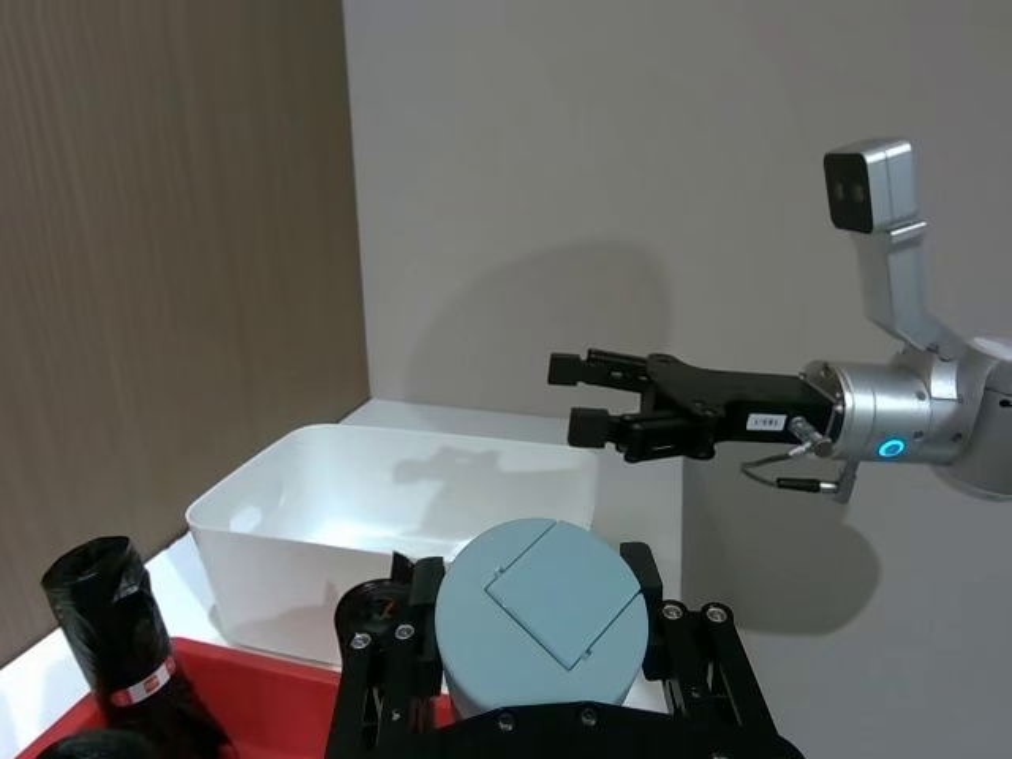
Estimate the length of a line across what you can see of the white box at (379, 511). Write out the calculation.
Real size: about 27.7 cm
Opposite edges: (215, 601), (510, 441)
Size in pixels = sqrt((510 - 215)^2 + (601 - 441)^2) = 336 px
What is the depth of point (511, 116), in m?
0.819
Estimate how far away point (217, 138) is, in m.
0.635
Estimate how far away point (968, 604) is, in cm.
86.7
